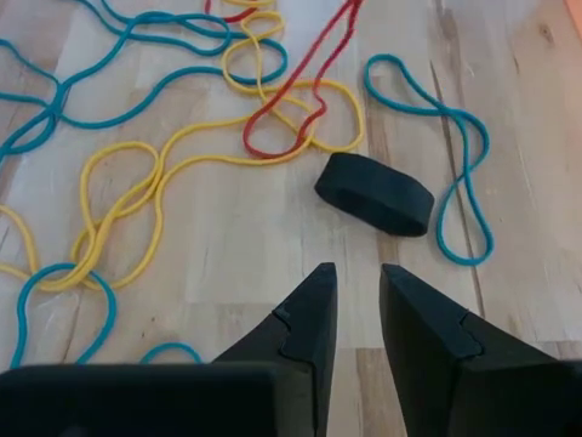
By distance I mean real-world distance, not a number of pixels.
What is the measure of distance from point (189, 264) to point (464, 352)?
0.472 ft

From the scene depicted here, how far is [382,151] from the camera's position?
20.8cm

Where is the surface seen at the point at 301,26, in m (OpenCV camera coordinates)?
(0.007, -0.123, 0.251)

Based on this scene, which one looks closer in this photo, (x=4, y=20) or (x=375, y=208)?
(x=375, y=208)

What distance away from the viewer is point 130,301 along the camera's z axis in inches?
6.98

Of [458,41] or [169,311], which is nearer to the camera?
[169,311]

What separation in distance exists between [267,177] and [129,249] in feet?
0.238

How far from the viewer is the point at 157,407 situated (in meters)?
0.036

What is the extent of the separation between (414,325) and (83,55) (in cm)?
24.9

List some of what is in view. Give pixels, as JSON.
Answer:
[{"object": "short black band", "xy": [375, 196]}]

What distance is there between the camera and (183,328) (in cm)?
17.1

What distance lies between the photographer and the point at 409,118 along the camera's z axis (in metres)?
0.218

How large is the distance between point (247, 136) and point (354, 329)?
4.47 inches

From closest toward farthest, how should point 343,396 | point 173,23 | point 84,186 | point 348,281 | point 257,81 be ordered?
point 343,396, point 348,281, point 84,186, point 257,81, point 173,23

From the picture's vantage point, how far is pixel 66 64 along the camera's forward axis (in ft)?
0.783

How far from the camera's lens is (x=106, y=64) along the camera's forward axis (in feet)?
0.783

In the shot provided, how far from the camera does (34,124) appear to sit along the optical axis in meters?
0.219

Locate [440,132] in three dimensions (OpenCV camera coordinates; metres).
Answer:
(0.083, -0.048, 0.213)
